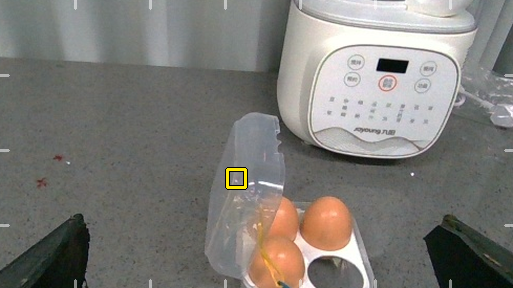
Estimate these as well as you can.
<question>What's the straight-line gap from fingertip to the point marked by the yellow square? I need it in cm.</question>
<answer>13.6 centimetres</answer>
